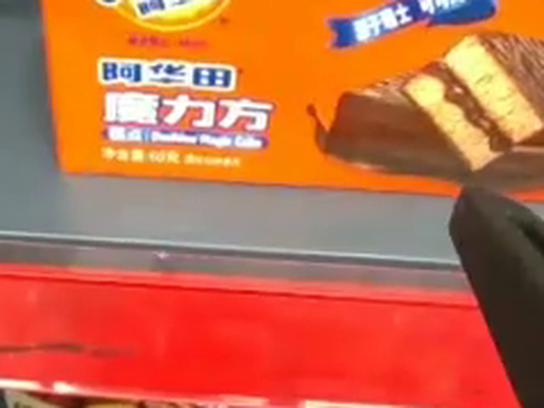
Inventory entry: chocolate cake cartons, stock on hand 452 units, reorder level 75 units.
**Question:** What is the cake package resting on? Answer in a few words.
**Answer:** A grey shelf

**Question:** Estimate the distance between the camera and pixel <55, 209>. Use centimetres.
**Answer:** About 22.2 cm.

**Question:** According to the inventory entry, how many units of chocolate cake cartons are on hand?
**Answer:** There are 452 units of chocolate cake cartons on hand.

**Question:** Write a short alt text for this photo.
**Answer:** A packaged snack with Chinese lettering sits on a grey shelf with a red front strip, with a dark gripper finger at the right.

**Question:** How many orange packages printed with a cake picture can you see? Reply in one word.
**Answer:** One

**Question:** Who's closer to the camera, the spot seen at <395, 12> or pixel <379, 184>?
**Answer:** Looks like the spot seen at <395, 12>.

